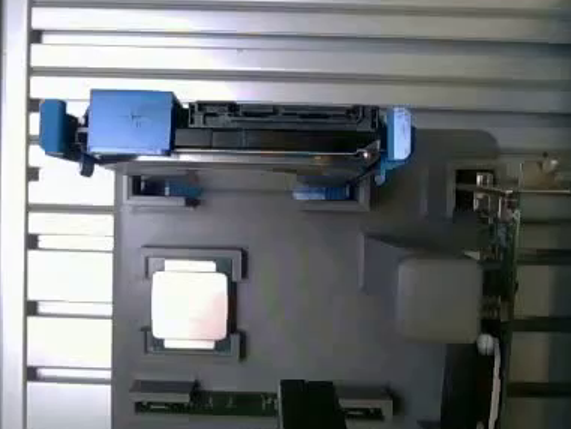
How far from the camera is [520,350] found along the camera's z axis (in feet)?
1.143

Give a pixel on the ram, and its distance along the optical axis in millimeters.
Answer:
[233,401], 328 millimeters

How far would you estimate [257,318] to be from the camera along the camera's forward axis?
33.6 cm

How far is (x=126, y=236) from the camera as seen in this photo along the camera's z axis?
0.334 m

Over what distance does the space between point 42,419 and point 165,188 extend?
164mm

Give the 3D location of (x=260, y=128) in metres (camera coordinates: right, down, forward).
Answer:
(-0.008, -0.027, 0.188)

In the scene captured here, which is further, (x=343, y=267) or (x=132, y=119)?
(x=343, y=267)

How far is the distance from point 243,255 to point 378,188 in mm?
85

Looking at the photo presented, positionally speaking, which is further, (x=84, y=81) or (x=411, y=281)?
(x=84, y=81)

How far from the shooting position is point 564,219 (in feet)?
1.139

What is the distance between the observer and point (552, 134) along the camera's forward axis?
34.6 centimetres

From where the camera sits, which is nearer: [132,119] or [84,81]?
[132,119]

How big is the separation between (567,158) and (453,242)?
0.083 m

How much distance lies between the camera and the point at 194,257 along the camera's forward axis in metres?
0.325

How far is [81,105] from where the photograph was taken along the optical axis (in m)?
0.343

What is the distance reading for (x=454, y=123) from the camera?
34.5 cm

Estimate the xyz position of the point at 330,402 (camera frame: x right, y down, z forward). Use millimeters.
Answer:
(10, 44, 138)
